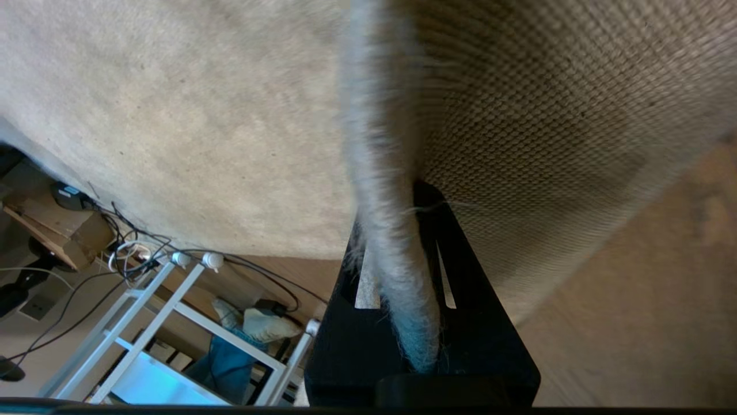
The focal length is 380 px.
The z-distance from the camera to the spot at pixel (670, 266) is 34.4 centimetres.
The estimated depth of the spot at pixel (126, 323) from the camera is 100.8 centimetres.
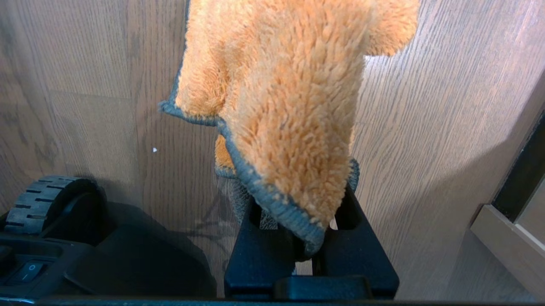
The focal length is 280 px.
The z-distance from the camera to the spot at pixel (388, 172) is 44.6 centimetres.
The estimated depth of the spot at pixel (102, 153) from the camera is 46.0 centimetres.
